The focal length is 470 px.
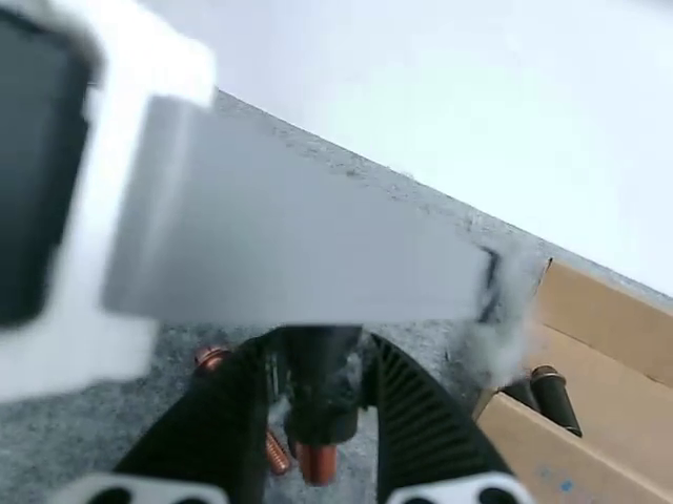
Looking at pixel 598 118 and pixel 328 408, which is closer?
pixel 328 408

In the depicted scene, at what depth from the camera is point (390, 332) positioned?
299 millimetres

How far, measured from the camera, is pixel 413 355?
0.287m

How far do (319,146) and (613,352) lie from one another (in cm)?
33.1

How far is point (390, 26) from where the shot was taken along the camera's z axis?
0.441 m

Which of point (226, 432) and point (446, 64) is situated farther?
point (446, 64)

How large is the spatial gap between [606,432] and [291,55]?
0.440 metres

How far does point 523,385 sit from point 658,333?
112mm

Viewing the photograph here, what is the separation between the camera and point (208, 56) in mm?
558

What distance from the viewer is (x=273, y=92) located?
532 millimetres

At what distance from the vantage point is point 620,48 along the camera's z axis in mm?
364

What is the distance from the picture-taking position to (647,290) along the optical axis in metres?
0.416

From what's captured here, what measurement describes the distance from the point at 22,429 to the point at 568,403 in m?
0.264

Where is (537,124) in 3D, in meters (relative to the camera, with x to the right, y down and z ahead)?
(0.163, -0.111, 0.413)

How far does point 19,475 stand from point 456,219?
0.364 meters

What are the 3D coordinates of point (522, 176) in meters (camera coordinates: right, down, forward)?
(0.159, -0.070, 0.437)

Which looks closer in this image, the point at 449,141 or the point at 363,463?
the point at 363,463

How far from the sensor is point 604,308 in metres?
0.313

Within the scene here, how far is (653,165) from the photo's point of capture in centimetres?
38.4

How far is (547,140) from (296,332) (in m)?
0.379

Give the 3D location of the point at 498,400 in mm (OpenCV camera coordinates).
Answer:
(65, 64, 206)

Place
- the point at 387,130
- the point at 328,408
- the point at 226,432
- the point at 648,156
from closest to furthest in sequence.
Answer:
the point at 226,432, the point at 328,408, the point at 648,156, the point at 387,130

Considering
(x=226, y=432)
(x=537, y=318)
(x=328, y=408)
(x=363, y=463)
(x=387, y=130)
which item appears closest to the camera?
(x=226, y=432)
